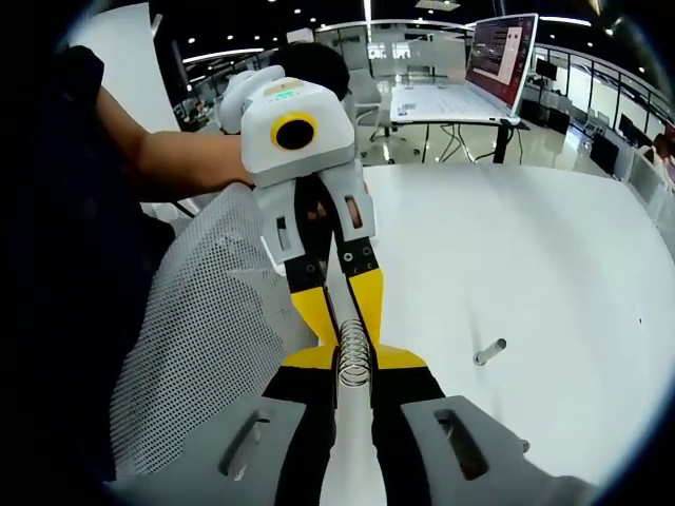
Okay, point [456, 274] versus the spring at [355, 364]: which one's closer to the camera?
The spring at [355, 364]
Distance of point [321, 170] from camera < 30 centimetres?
Yes
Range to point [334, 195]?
15.1 centimetres
